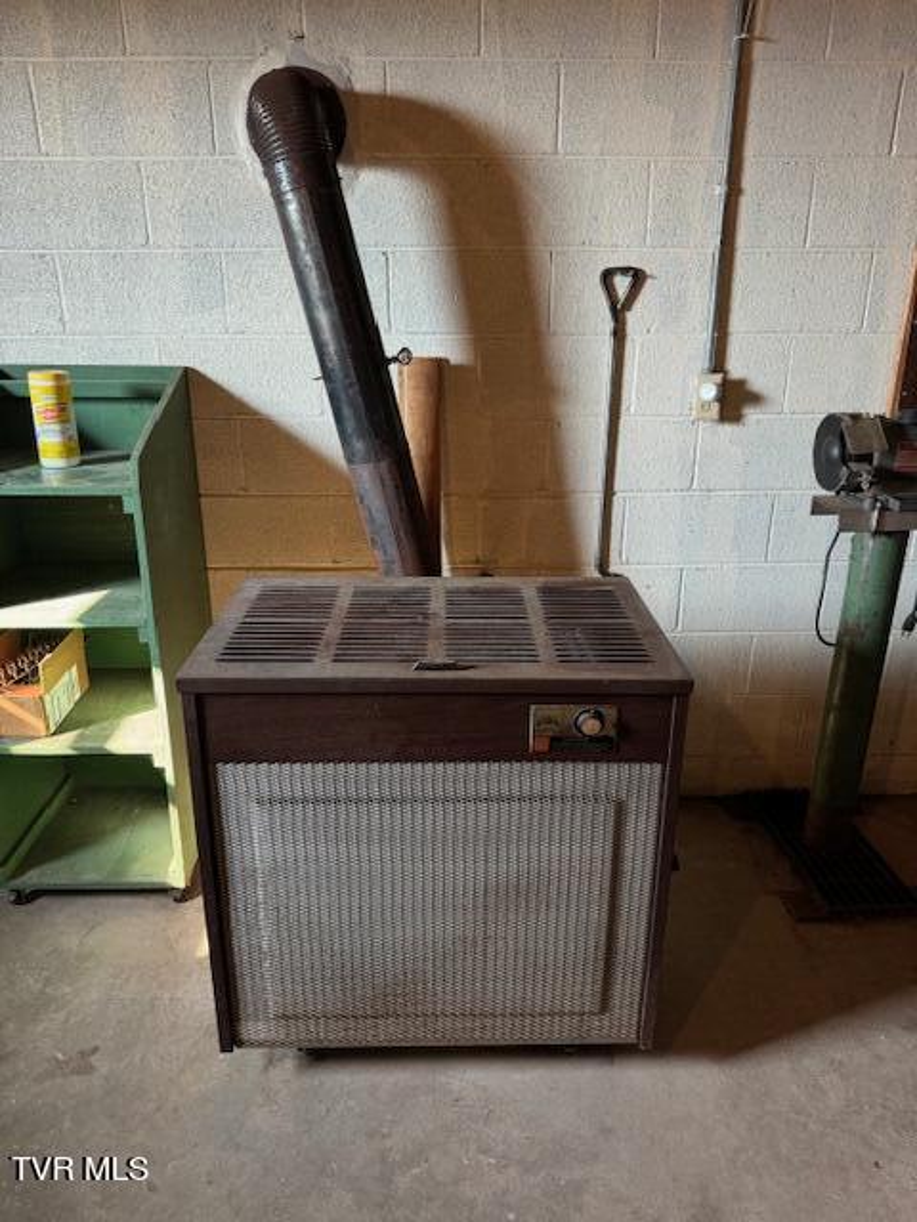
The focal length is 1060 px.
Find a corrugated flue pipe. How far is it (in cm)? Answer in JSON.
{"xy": [339, 308], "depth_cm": 217.6}
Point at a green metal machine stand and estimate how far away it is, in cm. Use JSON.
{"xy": [854, 686], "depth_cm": 241.2}
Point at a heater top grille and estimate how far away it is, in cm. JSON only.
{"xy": [436, 634], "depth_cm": 185.4}
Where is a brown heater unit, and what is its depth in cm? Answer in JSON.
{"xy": [436, 810], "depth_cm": 176.3}
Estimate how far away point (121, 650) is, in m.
2.681
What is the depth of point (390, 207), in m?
2.306
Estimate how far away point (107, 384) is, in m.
2.357
